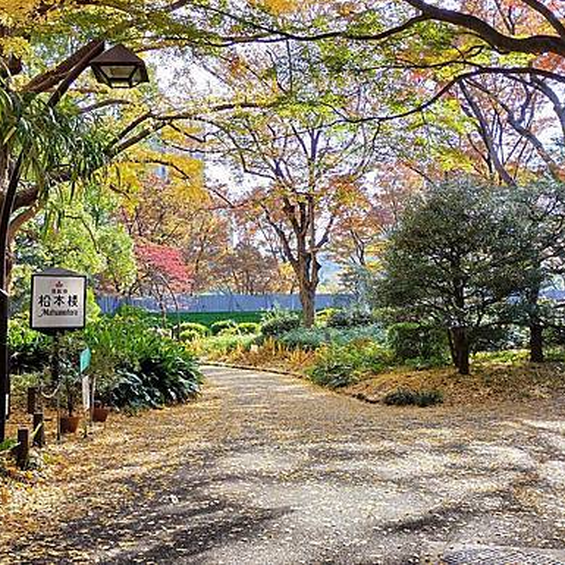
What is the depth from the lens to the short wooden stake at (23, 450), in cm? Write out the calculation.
Edge pixels: (22, 427), (22, 468)
True span parallel to the image plane ≈ 27.4 cm
Span in the image = 468 − 427 = 41 px
Focal length ≈ 670 px
Distance from the camera = focal length × true span ÷ span in the image = 670 × 27.4 ÷ 41 = 447.8 cm
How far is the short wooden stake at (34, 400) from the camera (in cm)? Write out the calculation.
Edge pixels: (33, 386), (33, 413)
True span parallel to the image plane ≈ 24.0 cm
Span in the image = 413 − 386 = 27 px
Distance from the camera = focal length × true span ÷ span in the image = 670 × 24.0 ÷ 27 = 595.6 cm
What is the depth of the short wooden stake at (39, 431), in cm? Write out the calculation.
Edge pixels: (38, 411), (39, 447)
True span parallel to the image plane ≈ 27.0 cm
Span in the image = √((39 − 38)² + (447 − 411)²) = 36 px
Distance from the camera = focal length × true span ÷ span in the image = 670 × 27.0 ÷ 36 = 502.5 cm
